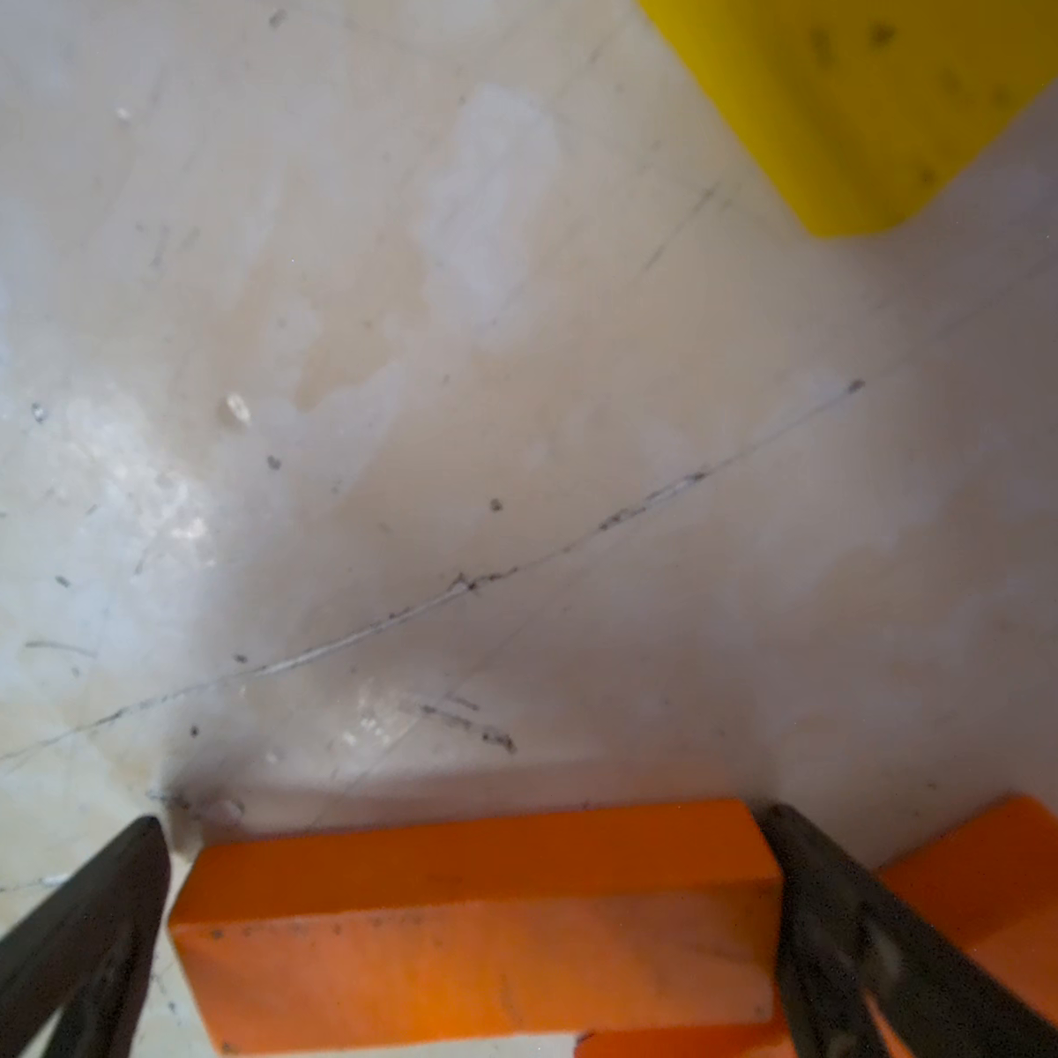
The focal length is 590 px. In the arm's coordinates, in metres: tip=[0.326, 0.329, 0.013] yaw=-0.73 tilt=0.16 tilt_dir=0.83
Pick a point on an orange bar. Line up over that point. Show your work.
Orange bar: at (474, 926)
Where the gripper would land: (447, 862)
Gap right in the image: about 0.004 m
Gap up in the image: about 0.001 m
Image right, in the arm's axes = (cos(yaw), sin(yaw)) = (cos(-0.73), sin(-0.73)) = (0.745, -0.667)
Image up, in the arm's axes = (-sin(yaw), cos(yaw)) = (0.667, 0.745)
Move = gap right * image right + gap up * image up = 0.004 * (0.745, -0.667) + 0.001 * (0.667, 0.745) = (0.004, -0.002) m
New position = tip + move = (0.326, 0.329) + (0.004, -0.002) = (0.330, 0.327) m
Length of the move = sqrt(0.004^2 + (-0.002)^2) = 0.004 m
Already lined up (within 0.02 m)? 0.004 < 0.02, so yes
